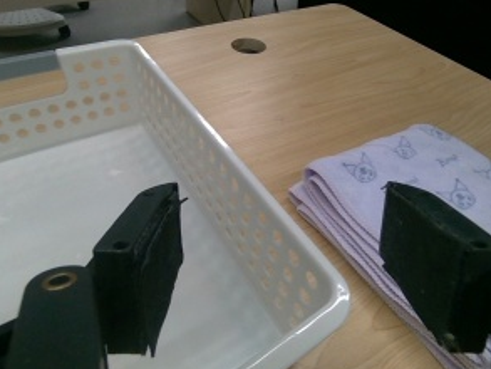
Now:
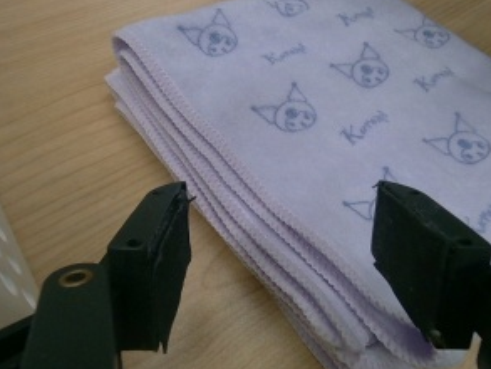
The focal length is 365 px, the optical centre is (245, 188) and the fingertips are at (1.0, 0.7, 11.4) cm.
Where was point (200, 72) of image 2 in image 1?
[358, 193]
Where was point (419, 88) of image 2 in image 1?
out of view
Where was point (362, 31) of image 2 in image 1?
[453, 170]
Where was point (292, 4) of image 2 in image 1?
[405, 150]
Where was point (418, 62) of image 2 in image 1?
out of view
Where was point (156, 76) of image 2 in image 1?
[337, 194]
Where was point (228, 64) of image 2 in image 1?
[373, 188]
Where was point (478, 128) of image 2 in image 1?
out of view
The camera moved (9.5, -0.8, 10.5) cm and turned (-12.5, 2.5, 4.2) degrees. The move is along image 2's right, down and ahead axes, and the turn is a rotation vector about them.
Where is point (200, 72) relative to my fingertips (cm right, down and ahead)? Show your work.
In image 1: (358, 193)
Lens distortion: small
Without the rotation = (358, 193) rotated by (12.5, -2.5, -4.2) degrees = (340, 105)
Disparity in x = 340 - 200 = 140 px
Pixels from centre = 340 - 245 = 95 px
Depth = (focal length × move right - pixels from centre × move ahead) / disparity = (365 × 9.5 - 95 × 10.5) / 140 = (3467.5 - 997.5) / 140 = 2470 / 140 = 17.6 cm
Right of the camera = (x - centre x) × depth / focal length = (200 - 245) × 17.6 / 365 = -2.2 cm
Down from the camera = (y - centre y) × depth / focal length = (72 - 188) × 17.6 / 365 = -5.6 cm
Offset = (right, down, depth) - fingertips = (-2.2, -5.6, 17.6) - (1.0, 0.7, 11.4) = (-3.2, -6.3, 6.2) cm
Between the fingers? no
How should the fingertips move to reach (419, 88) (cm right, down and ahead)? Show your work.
In image 1: out of view, so can't triangulate
Estimated depth ≈ 18.2 cm
Right of the camera = (x - centre x) × depth / focal length = (419 - 245) × 18.2 / 365 = 8.7 cm
Down from the camera = (y - centre y) × depth / focal length = (88 - 188) × 18.2 / 365 = -5.0 cm
Offset = (right, down, depth) - fingertips = (8.7, -5.0, 18.2) - (1.0, 0.7, 11.4) = (7.7, -5.7, 6.8) cm
Between the fingers? no
